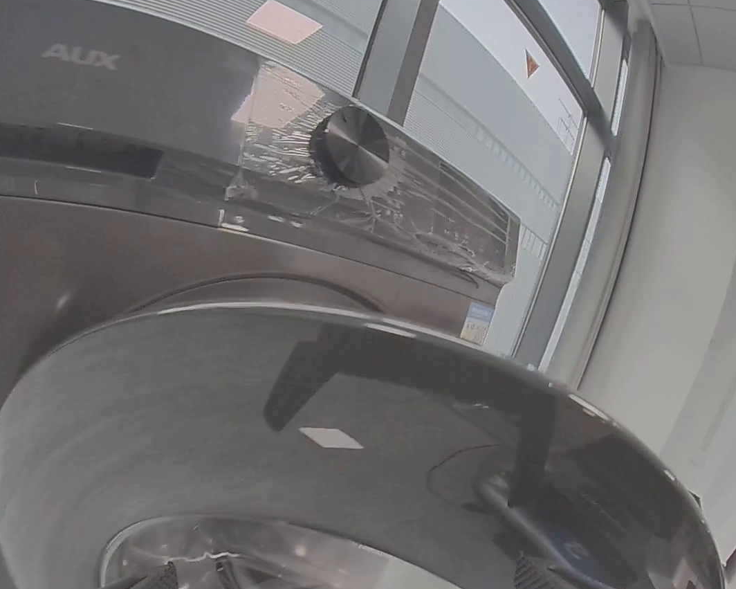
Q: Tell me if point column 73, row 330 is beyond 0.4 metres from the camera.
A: No.
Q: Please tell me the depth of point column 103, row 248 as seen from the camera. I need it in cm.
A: 17.8 centimetres from the camera.
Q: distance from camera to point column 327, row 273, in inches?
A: It's about 11.2 inches away.
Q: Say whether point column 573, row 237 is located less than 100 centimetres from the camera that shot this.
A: No.
